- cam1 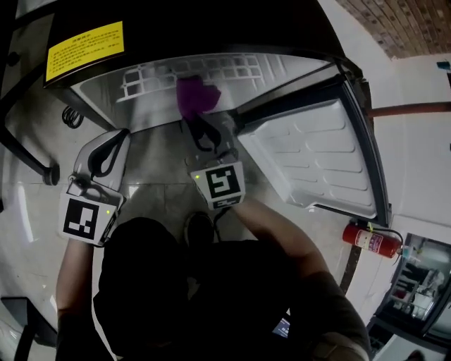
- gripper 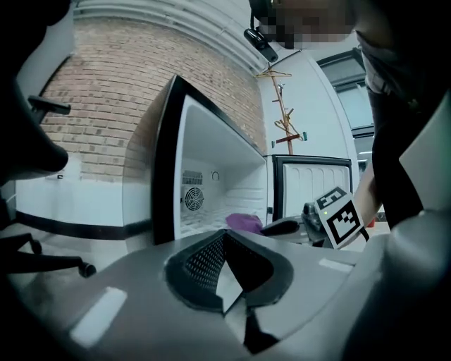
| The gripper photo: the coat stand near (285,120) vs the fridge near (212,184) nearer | The fridge |
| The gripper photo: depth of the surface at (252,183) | 431 mm |
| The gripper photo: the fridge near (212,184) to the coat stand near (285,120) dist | 748 mm |
